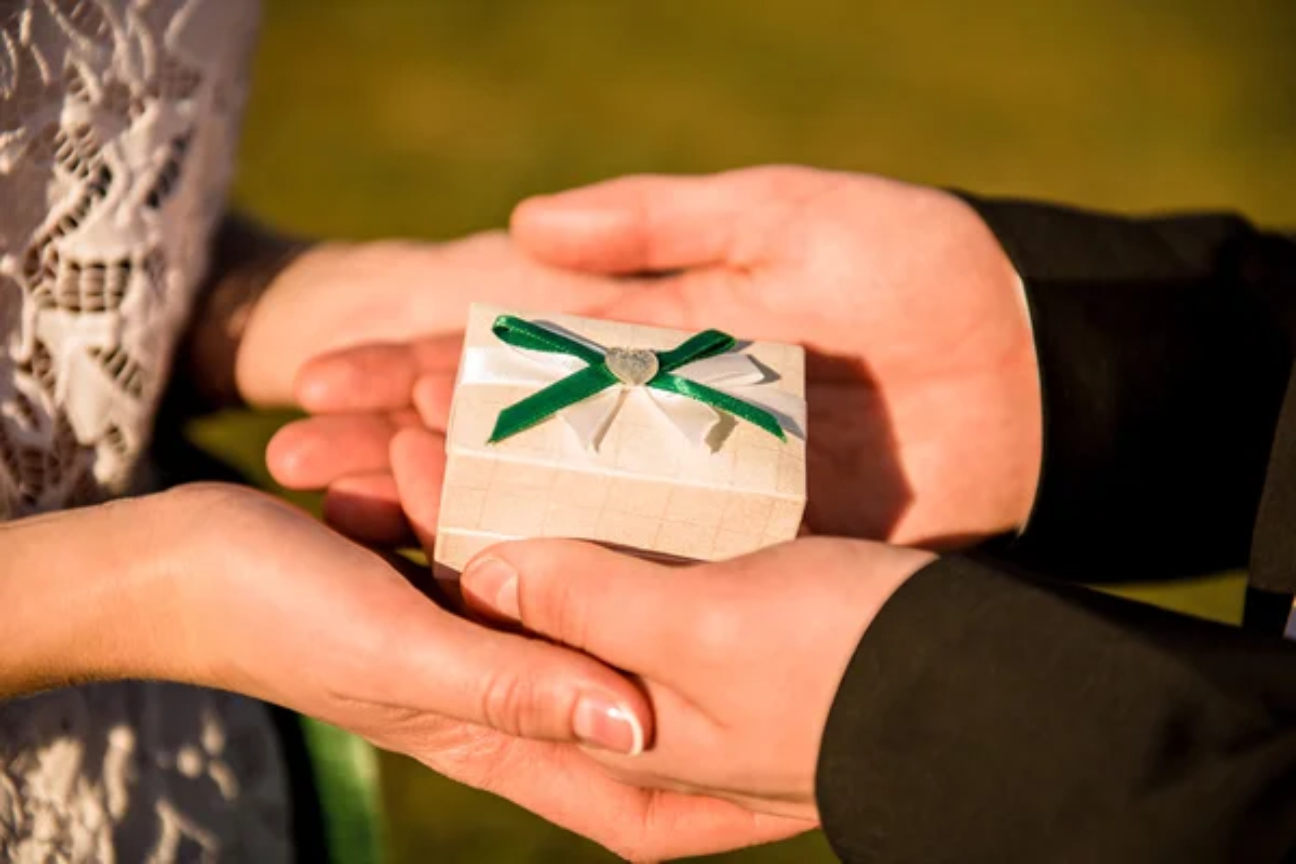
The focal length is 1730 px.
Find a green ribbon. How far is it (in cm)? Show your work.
Location: (608, 379)
Endpoints: (491, 329), (776, 417)
Size in pixels = √((776 - 491)² + (417 - 329)²) = 298 px
True size ≈ 6.9 cm
Distance = focal length × true size / size in pixels = 1730 × 6.9 / 298 = 40.1 cm
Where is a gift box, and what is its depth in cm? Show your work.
Location: (621, 439)
Endpoints: (448, 435), (802, 443)
Size in pixels = √((802 - 448)² + (443 - 435)²) = 354 px
True size ≈ 8.1 cm
Distance = focal length × true size / size in pixels = 1730 × 8.1 / 354 = 39.6 cm
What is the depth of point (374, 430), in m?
0.451
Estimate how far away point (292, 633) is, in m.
0.377
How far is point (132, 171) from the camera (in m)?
0.409
